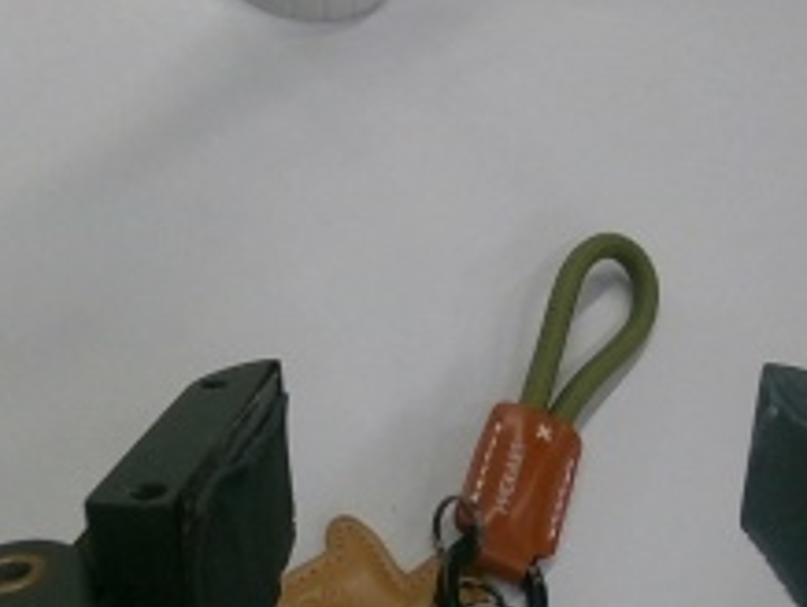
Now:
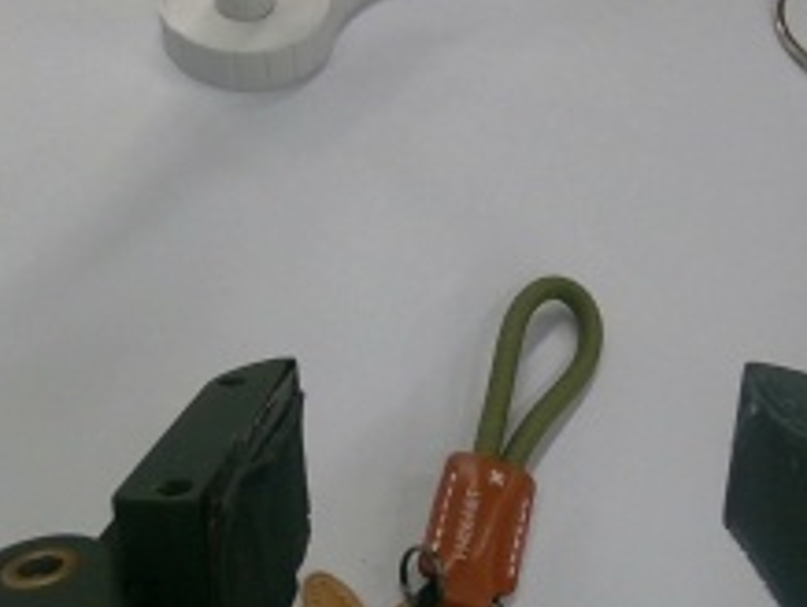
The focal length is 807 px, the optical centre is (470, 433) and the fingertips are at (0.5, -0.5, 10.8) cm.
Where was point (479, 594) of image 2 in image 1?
[517, 553]
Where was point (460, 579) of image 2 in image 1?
[499, 535]
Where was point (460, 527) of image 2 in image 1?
[503, 480]
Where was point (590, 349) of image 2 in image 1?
[645, 311]
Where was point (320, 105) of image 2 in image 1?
[375, 42]
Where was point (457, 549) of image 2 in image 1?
[497, 502]
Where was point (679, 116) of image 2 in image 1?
[744, 91]
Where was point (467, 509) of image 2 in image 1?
[511, 462]
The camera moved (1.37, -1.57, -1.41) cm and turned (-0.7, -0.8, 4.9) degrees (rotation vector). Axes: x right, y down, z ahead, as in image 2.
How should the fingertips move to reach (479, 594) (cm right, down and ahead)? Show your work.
In image 1: (517, 553)
Lens distortion: small
Corrected for the turn = (517, 553) rotated by (0.7, 0.8, -4.9) degrees = (538, 538)
Disparity in x = 538 − 479 = 59 px
Pixels from centre = 538 − 470 = 68 px
Depth = (focal length × move right − pixels from centre × move ahead) ÷ disparity = (807 × 1.37 − 68 × (-1.41)) ÷ 59 = (1105.59 − (-95.88)) ÷ 59 = 1201.47 ÷ 59 = 20.4 cm
Right of the camera = (x − centre x) × depth ÷ focal length = (479 − 470) × 20.4 ÷ 807 = 0.2 cm
Down from the camera = (y − centre y) × depth ÷ focal length = (594 − 433) × 20.4 ÷ 807 = 4.1 cm
From the fingertips = (right, down, depth) − fingertips = (0.2, 4.1, 20.4) − (0.5, -0.5, 10.8) = (-0.3, 4.6, 9.6) cm
Between the fingers? no
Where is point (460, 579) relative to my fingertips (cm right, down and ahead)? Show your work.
In image 1: (499, 535)
Lens distortion: small
Corrected for the turn = (499, 535) rotated by (0.7, 0.8, -4.9) degrees = (518, 522)
Disparity in x = 518 − 460 = 58 px
Pixels from centre = 518 − 470 = 48 px
Depth = (focal length × move right − pixels from centre × move ahead) ÷ disparity = (807 × 1.37 − 48 × (-1.41)) ÷ 58 = (1105.59 − (-67.68)) ÷ 58 = 1173.27 ÷ 58 = 20.2 cm
Right of the camera = (x − centre x) × depth ÷ focal length = (460 − 470) × 20.2 ÷ 807 = -0.3 cm
Down from the camera = (y − centre y) × depth ÷ focal length = (579 − 433) × 20.2 ÷ 807 = 3.7 cm
From the fingertips = (right, down, depth) − fingertips = (-0.3, 3.7, 20.2) − (0.5, -0.5, 10.8) = (-0.8, 4.2, 9.4) cm
Between the fingers? no
